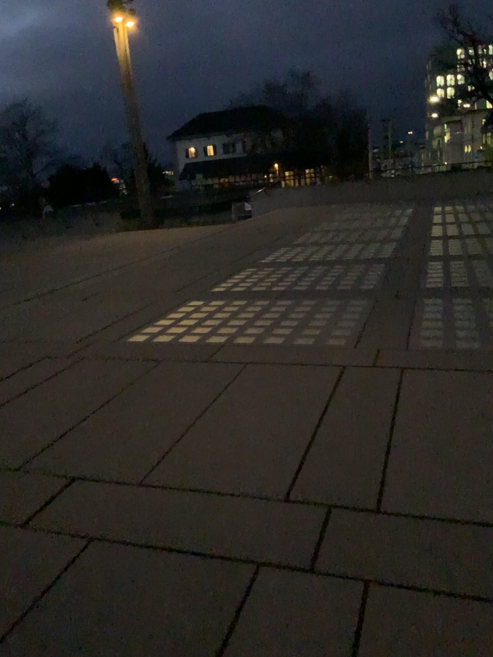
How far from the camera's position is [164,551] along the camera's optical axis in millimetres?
2184

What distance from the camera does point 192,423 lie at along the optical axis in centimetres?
329

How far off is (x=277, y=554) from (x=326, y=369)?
1962 millimetres

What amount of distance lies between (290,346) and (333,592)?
2.74 meters

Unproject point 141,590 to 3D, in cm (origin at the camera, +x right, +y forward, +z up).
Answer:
(-38, 199, -98)

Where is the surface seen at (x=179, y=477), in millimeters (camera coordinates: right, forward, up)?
(-324, 2703, -771)

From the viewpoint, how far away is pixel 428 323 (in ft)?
15.4

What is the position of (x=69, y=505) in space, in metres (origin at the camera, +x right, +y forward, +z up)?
(-0.82, 2.56, -0.86)

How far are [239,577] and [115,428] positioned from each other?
1542 mm

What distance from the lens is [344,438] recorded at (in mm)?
2908

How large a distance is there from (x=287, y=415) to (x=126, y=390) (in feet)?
4.18

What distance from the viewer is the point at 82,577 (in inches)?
82.1

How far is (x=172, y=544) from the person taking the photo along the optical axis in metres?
2.22

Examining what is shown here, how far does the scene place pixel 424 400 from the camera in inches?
128

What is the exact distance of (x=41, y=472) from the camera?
2.90 metres

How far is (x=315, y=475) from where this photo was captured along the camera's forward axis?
2.59m

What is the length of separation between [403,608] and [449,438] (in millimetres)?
1175

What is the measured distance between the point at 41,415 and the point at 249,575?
213 centimetres
